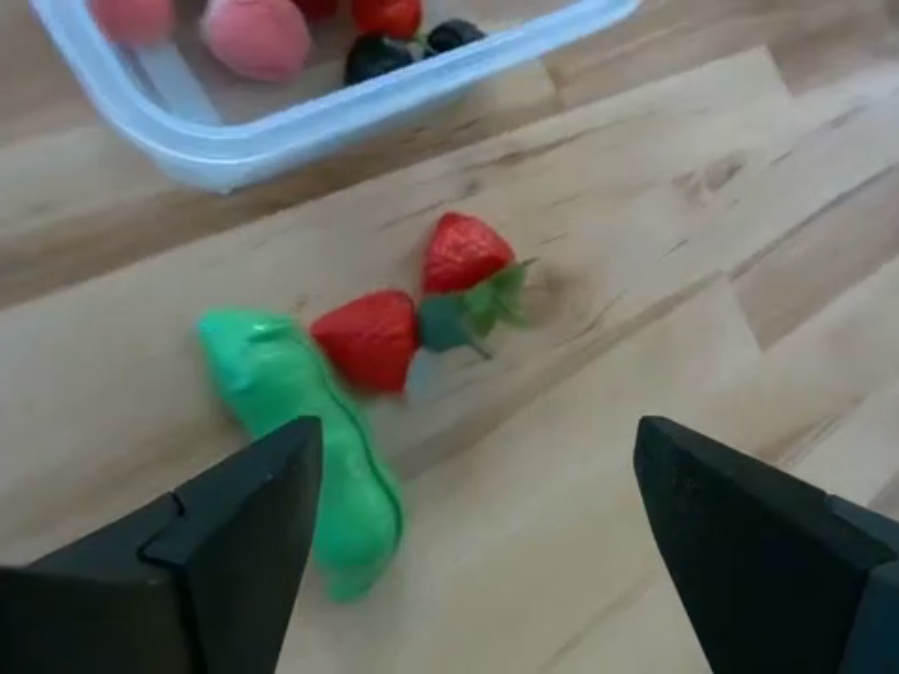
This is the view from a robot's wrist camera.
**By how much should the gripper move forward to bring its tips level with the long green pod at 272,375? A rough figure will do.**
about 6 centimeters

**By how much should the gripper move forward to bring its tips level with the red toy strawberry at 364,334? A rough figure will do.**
about 7 centimeters

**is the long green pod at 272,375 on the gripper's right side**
no

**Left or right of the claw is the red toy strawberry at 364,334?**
left

